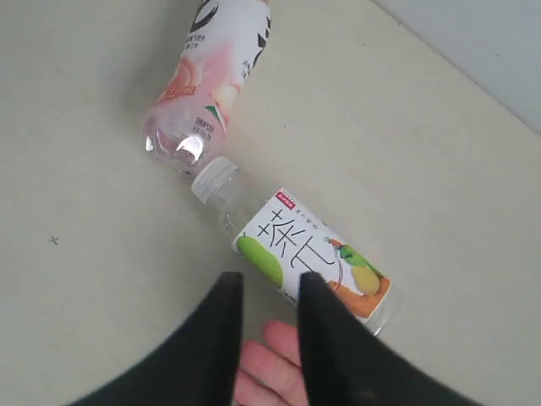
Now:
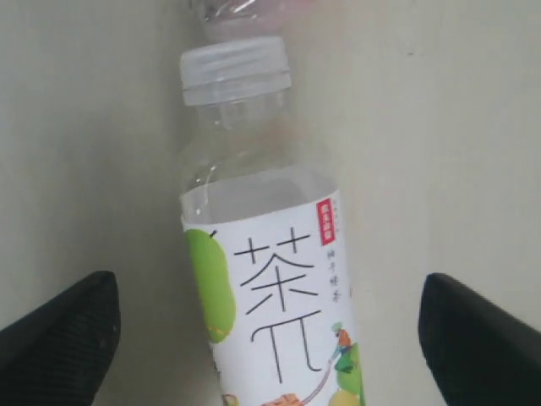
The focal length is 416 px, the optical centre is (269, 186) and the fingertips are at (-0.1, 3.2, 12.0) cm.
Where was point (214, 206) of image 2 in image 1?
[238, 225]
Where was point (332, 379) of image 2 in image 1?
[344, 263]
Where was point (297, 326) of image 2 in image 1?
[307, 248]
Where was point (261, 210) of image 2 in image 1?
[255, 212]
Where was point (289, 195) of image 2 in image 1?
[262, 201]
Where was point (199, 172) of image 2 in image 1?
[224, 221]
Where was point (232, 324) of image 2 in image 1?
[280, 266]
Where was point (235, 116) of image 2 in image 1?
[223, 191]
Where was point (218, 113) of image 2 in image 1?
[217, 194]
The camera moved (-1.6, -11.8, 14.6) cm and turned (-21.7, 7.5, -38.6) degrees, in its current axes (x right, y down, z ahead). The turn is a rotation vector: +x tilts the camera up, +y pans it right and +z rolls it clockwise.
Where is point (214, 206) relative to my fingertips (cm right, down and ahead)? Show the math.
In image 1: (238, 225)
Lens distortion: small
Without the rotation = (238, 225) rotated by (21.7, -7.5, 38.6) degrees = (218, 26)
Shift in y = 26 - 206 = -180 px
Pixels from centre = 26 - 186 = -160 px
Depth = (focal length × move down - pixels from centre × move ahead) / shift = (416 × (-11.8) - (-160) × 14.6) / (-180) = (-4908.8 - (-2336)) / (-180) = -2572.8 / (-180) = 14.3 cm
Right of the camera = (x - centre x) × depth / focal length = (214 - 269) × 14.3 / 416 = -1.9 cm
Down from the camera = (y - centre y) × depth / focal length = (206 - 186) × 14.3 / 416 = 0.7 cm
From the fingertips = (right, down, depth) - fingertips = (-1.9, 0.7, 14.3) - (-0.1, 3.2, 12.0) = (-1.8, -2.5, 2.3) cm
Would closing now pinch that exact spot? no
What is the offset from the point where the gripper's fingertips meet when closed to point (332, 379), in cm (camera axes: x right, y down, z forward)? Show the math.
In image 1: (344, 263)
Lens distortion: small
Without the rotation = (344, 263) rotated by (21.7, -7.5, 38.6) degrees = (280, 127)
Shift in y = 127 - 379 = -252 px
Pixels from centre = 127 - 186 = -59 px
Depth = (focal length × move down - pixels from centre × move ahead) / shift = (416 × (-11.8) - (-59) × 14.6) / (-252) = (-4908.8 - (-861.4)) / (-252) = -4047.4 / (-252) = 16.1 cm
Right of the camera = (x - centre x) × depth / focal length = (332 - 269) × 16.1 / 416 = 2.4 cm
Down from the camera = (y - centre y) × depth / focal length = (379 - 186) × 16.1 / 416 = 7.5 cm
From the fingertips = (right, down, depth) - fingertips = (2.4, 7.5, 16.1) - (-0.1, 3.2, 12.0) = (2.5, 4.3, 4.1) cm
Would closing now pinch that exact spot? no
